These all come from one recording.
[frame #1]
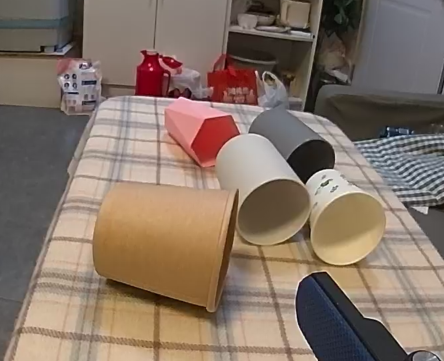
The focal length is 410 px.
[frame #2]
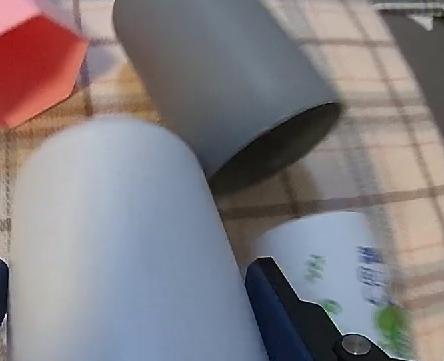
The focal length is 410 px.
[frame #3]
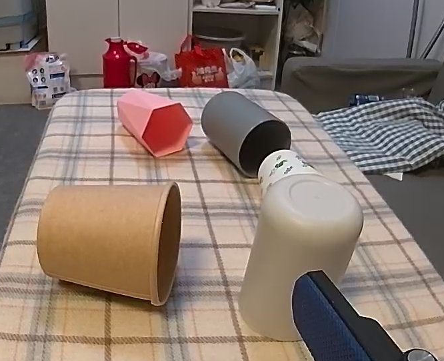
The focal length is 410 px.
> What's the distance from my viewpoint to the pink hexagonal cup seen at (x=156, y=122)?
464 mm
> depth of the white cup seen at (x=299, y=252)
245 mm
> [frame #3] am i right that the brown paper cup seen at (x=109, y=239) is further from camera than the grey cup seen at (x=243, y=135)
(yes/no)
no
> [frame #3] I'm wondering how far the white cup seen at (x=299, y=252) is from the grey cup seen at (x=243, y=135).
212 mm
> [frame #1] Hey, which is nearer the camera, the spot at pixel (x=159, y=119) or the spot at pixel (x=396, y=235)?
the spot at pixel (x=396, y=235)
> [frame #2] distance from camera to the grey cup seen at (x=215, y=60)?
148 mm
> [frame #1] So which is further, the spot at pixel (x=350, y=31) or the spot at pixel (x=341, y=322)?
the spot at pixel (x=350, y=31)
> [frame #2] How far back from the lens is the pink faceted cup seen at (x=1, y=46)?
143 mm
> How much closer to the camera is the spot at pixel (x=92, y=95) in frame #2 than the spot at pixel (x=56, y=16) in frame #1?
1493 mm
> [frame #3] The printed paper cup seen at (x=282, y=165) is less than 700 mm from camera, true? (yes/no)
yes
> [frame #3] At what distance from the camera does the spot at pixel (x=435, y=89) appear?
1197 mm
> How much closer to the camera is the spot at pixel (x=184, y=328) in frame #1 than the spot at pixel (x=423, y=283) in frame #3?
65 mm
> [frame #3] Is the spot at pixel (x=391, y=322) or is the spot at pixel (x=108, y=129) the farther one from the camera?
the spot at pixel (x=108, y=129)
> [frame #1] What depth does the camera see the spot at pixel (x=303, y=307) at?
109 mm
